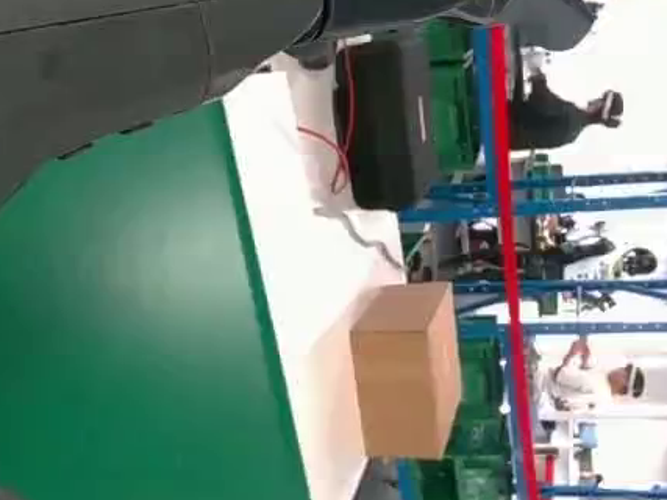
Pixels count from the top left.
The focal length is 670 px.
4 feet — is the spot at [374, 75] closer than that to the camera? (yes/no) yes
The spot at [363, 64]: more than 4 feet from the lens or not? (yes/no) no
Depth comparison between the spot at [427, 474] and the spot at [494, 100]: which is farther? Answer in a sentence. Between the spot at [494, 100] and the spot at [427, 474], the one that lies farther from the camera is the spot at [427, 474].
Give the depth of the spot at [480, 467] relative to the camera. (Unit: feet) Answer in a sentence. Seen from the camera, the spot at [480, 467] lies at a depth of 9.3 feet.
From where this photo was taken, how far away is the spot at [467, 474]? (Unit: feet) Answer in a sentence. The distance from the camera to the spot at [467, 474] is 9.4 feet.
